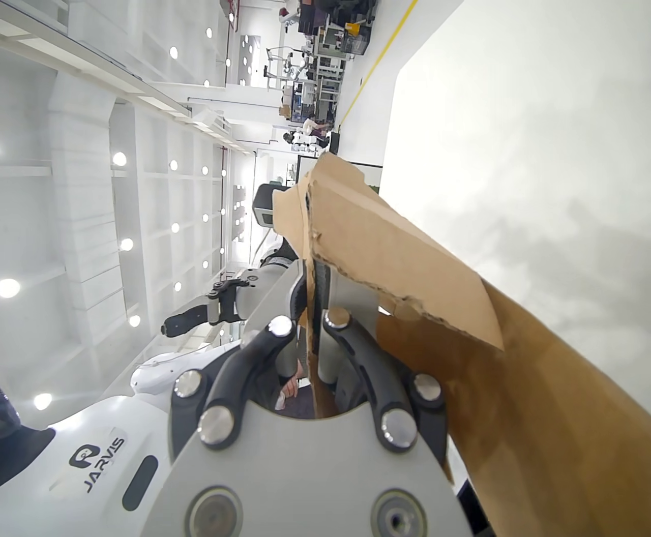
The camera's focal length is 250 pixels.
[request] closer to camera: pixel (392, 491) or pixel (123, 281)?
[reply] pixel (392, 491)
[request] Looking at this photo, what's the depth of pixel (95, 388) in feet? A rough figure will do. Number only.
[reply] 13
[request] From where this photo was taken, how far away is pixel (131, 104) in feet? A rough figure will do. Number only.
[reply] 14
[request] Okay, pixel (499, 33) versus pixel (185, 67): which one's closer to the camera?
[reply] pixel (499, 33)
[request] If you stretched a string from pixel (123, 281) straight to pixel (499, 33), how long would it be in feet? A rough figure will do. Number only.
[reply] 21
